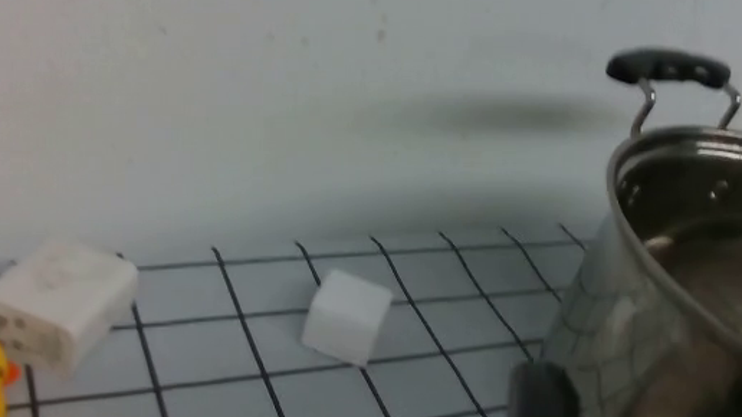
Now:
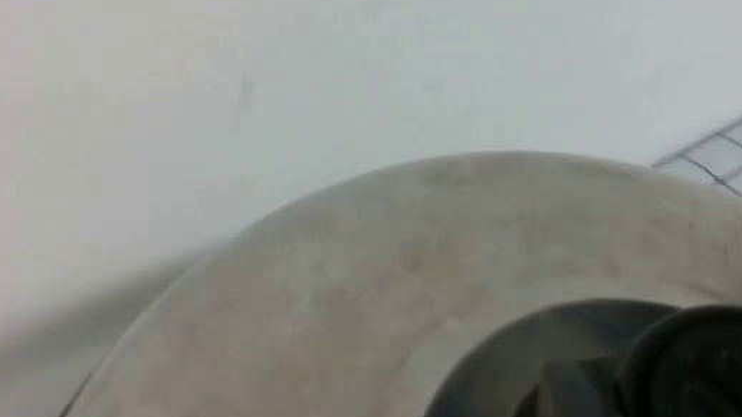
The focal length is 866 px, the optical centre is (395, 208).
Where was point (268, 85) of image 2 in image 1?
out of view
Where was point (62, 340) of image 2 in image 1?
[433, 130]
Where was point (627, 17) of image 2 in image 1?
out of view
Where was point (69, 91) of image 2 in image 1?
out of view
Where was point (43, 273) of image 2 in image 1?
[451, 68]
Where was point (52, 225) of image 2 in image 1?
[475, 30]
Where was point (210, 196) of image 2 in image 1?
[565, 56]
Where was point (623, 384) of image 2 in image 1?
on the gripper
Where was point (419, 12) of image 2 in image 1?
out of view
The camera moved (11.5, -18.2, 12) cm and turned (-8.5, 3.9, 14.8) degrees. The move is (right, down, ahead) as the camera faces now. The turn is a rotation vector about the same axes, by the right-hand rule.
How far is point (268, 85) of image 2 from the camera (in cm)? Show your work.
In image 1: out of view, so can't triangulate
Depth by eye ≈ 37.7 cm
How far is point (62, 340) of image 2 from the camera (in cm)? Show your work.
In image 1: (433, 130)
Lens distortion: small
Corrected for the turn = (433, 130) rotated by (8.5, -3.9, -14.8) degrees = (336, -1)
Parallax in y = -1 - 340 = -341 px
Pixels from centre = -1 - 208 = -209 px
Depth = (focal length * move down - pixels from centre * move ahead) / parallax = (866 * (-18.2) - (-209) * 12) / (-341) = (-15761.2 - (-2508)) / (-341) = -13253.2 / (-341) = 38.9 cm
